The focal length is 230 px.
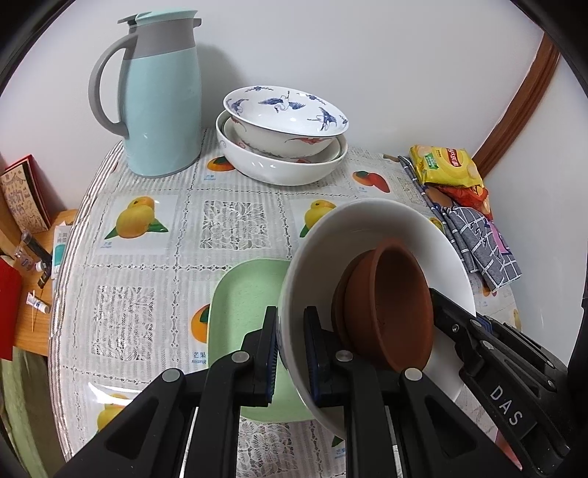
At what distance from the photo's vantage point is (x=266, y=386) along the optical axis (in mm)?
66

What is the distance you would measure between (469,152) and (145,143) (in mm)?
832

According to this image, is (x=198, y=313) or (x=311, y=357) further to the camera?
(x=198, y=313)

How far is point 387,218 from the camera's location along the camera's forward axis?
0.116 m

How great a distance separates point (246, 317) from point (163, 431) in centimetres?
15.9

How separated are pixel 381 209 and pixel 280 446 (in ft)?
0.699

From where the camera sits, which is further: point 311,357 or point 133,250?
point 133,250

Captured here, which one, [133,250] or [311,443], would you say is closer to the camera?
[311,443]

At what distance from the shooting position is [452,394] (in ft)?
0.268

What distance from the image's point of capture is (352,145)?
1.489 ft

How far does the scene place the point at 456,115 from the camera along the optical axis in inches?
15.06

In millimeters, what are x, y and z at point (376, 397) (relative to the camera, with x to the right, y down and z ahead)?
(26, 43, 55)

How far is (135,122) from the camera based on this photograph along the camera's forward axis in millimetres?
193

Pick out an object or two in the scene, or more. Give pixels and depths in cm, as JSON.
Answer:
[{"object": "larger white bowl", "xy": [279, 166], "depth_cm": 24.4}, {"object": "light blue thermos jug", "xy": [162, 99], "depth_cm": 18.6}, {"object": "blue-patterned bowl", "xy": [287, 110], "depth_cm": 33.2}, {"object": "light green plate", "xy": [246, 302], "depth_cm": 20.5}, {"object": "folded grey checked cloth", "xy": [481, 246], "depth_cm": 30.5}]

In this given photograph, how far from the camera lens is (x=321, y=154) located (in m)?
0.297

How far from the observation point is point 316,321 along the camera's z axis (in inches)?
3.80

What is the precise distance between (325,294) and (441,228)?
38.5 centimetres

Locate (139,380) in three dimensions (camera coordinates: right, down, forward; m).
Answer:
(-0.140, 0.115, 0.152)
